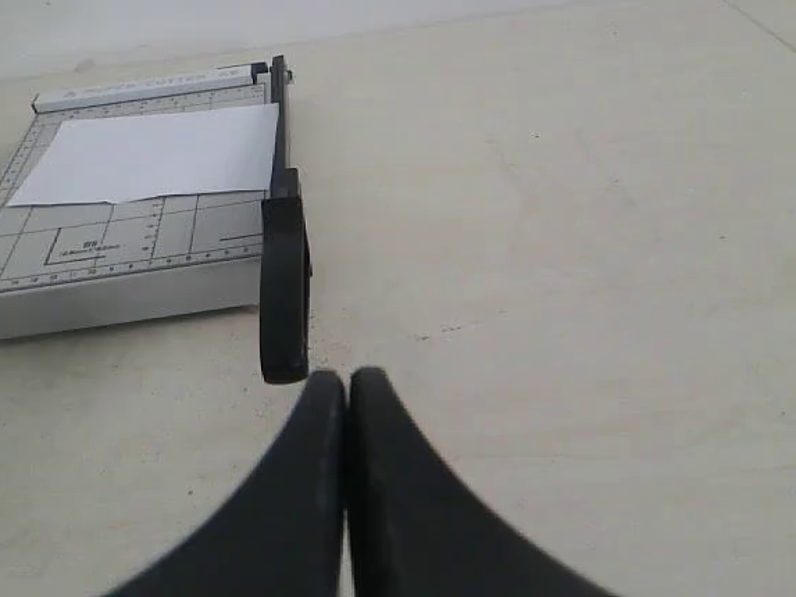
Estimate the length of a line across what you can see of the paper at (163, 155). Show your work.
Physical size ≈ 16.1 cm
Edge pixels: (33, 166), (274, 147)
Size in the image = √((274 - 33)² + (166 - 147)²) = 242 px
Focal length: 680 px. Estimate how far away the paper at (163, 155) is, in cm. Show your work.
Depth = focal length · physical size / size in the image = 680 · 16.1 / 242 = 45.2 cm
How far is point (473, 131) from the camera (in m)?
0.50
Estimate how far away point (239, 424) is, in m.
0.32
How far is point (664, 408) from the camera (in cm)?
30.2
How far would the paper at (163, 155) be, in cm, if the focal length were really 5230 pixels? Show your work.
Depth = focal length · physical size / size in the image = 5230 · 16.1 / 242 = 347.9 cm
